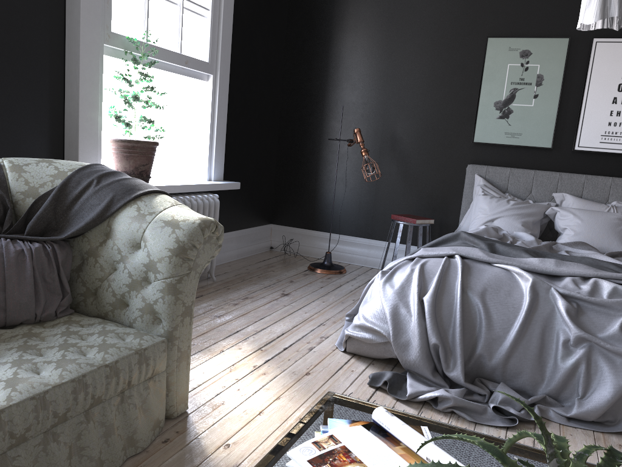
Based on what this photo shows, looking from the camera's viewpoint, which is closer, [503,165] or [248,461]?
[248,461]

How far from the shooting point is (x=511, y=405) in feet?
9.57

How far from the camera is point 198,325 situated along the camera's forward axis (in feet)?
12.6

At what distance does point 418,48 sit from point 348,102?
0.96m

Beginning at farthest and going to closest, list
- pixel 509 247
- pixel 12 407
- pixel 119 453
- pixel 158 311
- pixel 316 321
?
pixel 316 321 → pixel 509 247 → pixel 158 311 → pixel 119 453 → pixel 12 407

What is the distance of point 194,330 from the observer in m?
3.73

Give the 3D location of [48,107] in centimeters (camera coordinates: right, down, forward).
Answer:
(-175, -91, 359)

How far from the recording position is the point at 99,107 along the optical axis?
3.85 m

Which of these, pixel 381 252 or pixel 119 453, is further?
pixel 381 252

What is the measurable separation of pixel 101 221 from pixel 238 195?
11.4 feet

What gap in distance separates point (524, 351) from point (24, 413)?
250cm

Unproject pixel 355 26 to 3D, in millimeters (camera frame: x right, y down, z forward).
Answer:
(498, -2460, 6089)

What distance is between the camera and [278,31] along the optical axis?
6261 millimetres

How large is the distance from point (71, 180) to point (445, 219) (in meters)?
4.27

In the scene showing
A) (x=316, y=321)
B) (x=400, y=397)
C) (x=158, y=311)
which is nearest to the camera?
(x=158, y=311)

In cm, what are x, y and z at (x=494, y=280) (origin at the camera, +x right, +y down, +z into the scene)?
(113, 22, 331)

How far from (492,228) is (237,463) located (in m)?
2.92

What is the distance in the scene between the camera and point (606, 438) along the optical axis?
2740 mm

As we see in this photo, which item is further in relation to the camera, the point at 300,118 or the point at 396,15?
the point at 300,118

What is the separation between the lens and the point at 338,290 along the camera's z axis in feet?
16.9

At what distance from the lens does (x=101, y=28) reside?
3.76 meters

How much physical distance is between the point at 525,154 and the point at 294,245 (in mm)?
2837

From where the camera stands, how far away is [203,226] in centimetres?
250
